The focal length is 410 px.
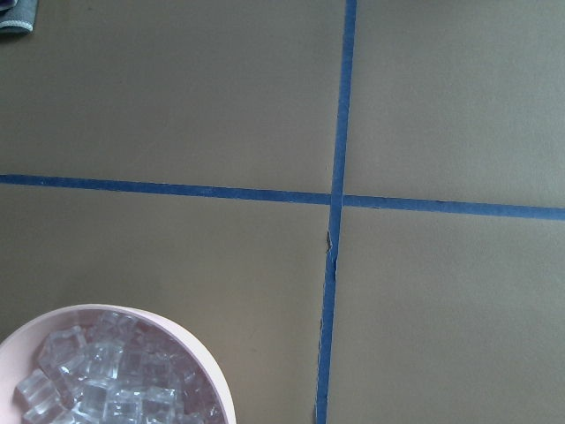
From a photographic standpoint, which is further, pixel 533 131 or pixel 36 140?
pixel 36 140

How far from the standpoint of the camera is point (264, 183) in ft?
1.243

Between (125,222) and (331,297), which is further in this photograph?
(125,222)

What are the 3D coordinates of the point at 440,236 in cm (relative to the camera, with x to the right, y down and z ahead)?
(13.7, 2.2, 35.6)

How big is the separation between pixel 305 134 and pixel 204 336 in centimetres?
20.7

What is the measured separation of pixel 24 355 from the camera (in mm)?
318

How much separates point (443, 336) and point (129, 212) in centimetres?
30.7

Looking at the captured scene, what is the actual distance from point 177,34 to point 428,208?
0.960 feet

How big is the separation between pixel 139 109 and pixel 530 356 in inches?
16.38

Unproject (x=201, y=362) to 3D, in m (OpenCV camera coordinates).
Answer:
(-0.055, 0.102, 0.275)

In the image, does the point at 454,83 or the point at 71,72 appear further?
the point at 71,72

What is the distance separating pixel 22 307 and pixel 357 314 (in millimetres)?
322

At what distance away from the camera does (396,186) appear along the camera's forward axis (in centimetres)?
36.4

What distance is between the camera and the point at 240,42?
394 mm

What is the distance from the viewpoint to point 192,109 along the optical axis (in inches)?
15.52

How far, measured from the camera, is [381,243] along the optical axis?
362 millimetres

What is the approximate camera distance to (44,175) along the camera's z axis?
1.335 feet

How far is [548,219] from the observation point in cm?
34.7

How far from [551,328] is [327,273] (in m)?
0.190

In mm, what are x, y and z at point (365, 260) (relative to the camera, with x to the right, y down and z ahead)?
(73, 44, 362)

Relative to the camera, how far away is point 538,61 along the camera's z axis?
35.8 centimetres
